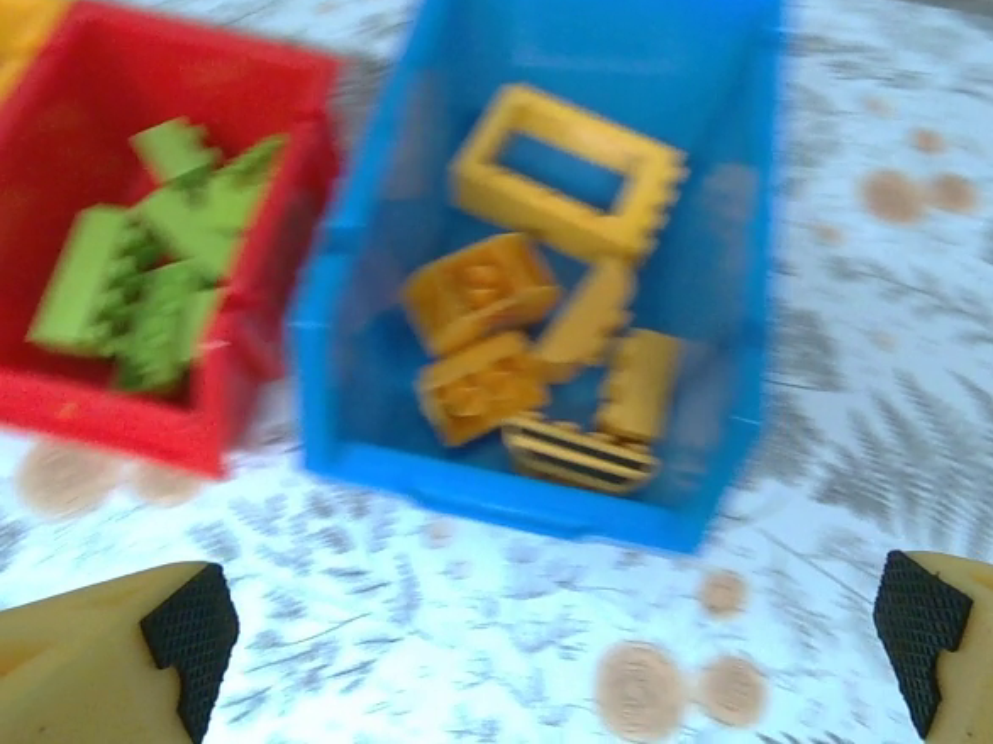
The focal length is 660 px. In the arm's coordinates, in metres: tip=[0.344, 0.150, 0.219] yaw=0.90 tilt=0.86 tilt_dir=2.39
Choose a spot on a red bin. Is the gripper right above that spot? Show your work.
Red bin: pixel (119, 410)
Where the gripper would land: (507, 618)
Offset right in the picture: about -0.154 m
Offset up in the picture: about 0.075 m
Picture right, in the arm's axes = (cos(yaw), sin(yaw)) = (cos(0.90), sin(0.90)) = (0.622, 0.783)
Picture up, in the arm's axes = (-sin(yaw), cos(yaw)) = (-0.783, 0.622)
Move = offset right * picture right + offset up * picture up = -0.154 * (0.622, 0.783) + 0.075 * (-0.783, 0.622) = (-0.155, -0.074) m
Goal = tip + move = (0.344, 0.150) + (-0.155, -0.074) = (0.189, 0.076) m
Length of the move = sqrt((-0.155)^2 + (-0.074)^2) = 0.172 m
Lined up (within 0.02 m)? 0.172 >= 0.02, so no
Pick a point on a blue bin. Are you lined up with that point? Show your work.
Blue bin: pixel (593, 17)
Where the gripper would land: (507, 618)
Offset right in the picture: about 0.034 m
Offset up in the picture: about 0.255 m
Picture right, in the arm's axes = (cos(yaw), sin(yaw)) = (cos(0.90), sin(0.90)) = (0.622, 0.783)
Picture up, in the arm's axes = (-sin(yaw), cos(yaw)) = (-0.783, 0.622)
Move = offset right * picture right + offset up * picture up = 0.034 * (0.622, 0.783) + 0.255 * (-0.783, 0.622) = (-0.179, 0.185) m
Goal = tip + move = (0.344, 0.150) + (-0.179, 0.185) = (0.165, 0.335) m
Length of the move = sqrt((-0.179)^2 + 0.185^2) = 0.257 m
Lined up (within 0.02 m)? 0.257 >= 0.02, so no
